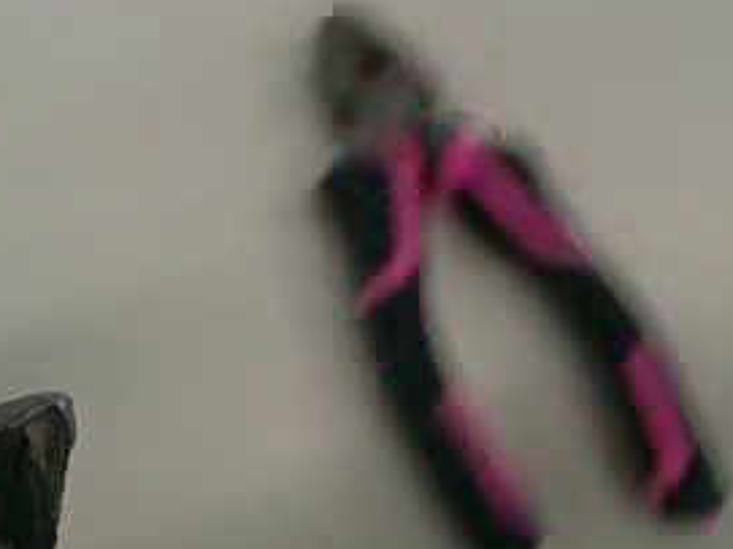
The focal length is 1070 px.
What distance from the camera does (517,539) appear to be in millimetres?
168

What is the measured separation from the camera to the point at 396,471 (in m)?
0.182

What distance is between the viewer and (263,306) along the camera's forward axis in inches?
7.99

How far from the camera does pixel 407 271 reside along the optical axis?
0.198m

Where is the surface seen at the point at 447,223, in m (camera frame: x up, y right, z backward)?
(0.010, 0.017, -0.224)

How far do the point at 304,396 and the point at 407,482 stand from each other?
2.5 centimetres

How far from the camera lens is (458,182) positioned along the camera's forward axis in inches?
8.51

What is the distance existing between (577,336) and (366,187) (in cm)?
5.0

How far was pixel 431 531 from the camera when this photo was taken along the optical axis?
0.174m

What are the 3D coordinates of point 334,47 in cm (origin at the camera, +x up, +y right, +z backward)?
(5.2, -0.7, -24.6)

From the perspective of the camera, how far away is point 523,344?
204mm

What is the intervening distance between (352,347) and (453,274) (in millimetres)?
28

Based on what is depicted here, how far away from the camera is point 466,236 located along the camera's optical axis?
22.2 cm

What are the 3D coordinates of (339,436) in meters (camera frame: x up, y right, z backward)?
(-0.028, -0.005, -0.185)

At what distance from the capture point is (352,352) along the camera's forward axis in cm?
19.8

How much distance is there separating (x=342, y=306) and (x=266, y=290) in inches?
0.59
